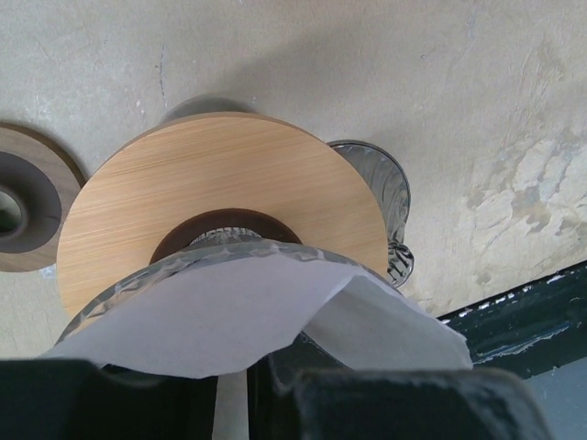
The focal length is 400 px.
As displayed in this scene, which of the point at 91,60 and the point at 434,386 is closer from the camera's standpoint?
the point at 434,386

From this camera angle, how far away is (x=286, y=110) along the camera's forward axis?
10.38 inches

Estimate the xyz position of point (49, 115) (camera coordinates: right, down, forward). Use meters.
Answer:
(-0.151, -0.065, 0.231)

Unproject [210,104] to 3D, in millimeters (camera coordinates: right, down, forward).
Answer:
(-54, -74, 251)

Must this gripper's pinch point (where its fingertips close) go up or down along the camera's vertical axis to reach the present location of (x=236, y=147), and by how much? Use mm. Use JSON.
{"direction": "up", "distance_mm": 49}

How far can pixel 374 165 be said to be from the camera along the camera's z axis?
290 millimetres

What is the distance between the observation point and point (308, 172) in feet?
0.430

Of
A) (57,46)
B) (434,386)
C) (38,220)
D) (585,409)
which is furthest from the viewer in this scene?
(585,409)

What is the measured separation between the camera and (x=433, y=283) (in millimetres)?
352

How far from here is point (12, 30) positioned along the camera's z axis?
21.0 centimetres

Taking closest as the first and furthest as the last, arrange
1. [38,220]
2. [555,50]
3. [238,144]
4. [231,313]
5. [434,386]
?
[434,386] → [231,313] → [238,144] → [38,220] → [555,50]

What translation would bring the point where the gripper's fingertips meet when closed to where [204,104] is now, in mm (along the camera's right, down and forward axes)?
(-37, -101, 103)

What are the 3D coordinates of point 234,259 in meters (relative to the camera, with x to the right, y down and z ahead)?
(-0.014, 0.009, 0.090)

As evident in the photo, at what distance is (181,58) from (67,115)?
0.079 metres

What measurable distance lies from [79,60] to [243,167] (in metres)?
0.168

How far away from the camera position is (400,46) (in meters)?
0.263

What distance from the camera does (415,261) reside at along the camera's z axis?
33.8cm

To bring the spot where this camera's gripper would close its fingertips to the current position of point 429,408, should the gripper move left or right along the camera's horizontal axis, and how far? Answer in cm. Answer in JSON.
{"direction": "right", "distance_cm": 3.1}

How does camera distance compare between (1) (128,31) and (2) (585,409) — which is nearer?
(1) (128,31)

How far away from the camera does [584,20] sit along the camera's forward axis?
28.4cm

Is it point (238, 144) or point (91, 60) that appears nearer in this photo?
point (238, 144)

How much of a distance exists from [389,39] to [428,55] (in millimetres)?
31

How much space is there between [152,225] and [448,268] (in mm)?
288

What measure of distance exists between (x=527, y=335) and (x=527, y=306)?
35 millimetres

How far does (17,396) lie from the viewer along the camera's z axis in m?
0.031

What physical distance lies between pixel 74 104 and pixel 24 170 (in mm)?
50

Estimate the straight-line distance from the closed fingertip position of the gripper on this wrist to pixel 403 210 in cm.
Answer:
19.7
